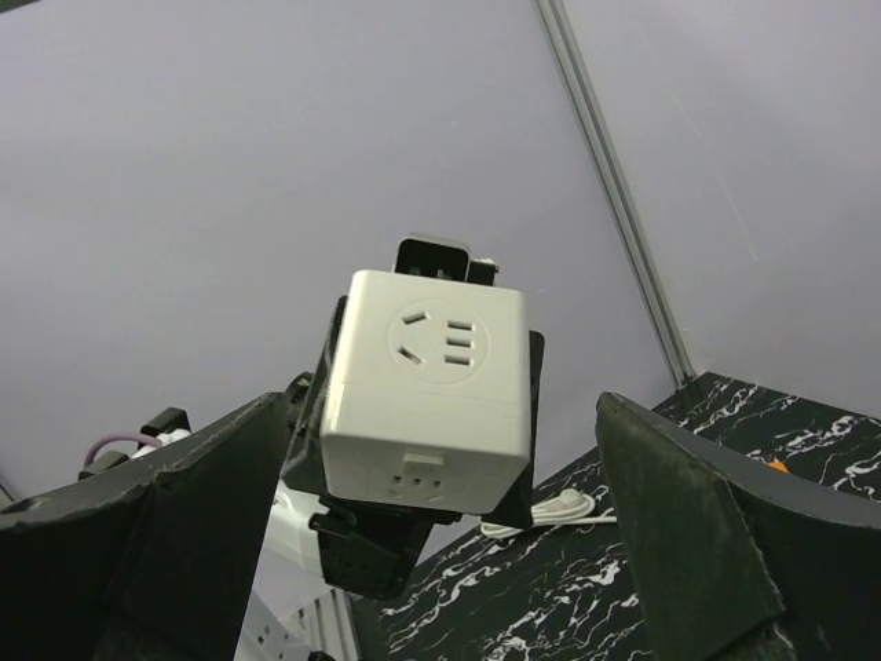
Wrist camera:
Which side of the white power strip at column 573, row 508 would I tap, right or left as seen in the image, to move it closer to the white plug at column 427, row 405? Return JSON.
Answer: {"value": "right"}
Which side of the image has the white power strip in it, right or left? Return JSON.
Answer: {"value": "right"}
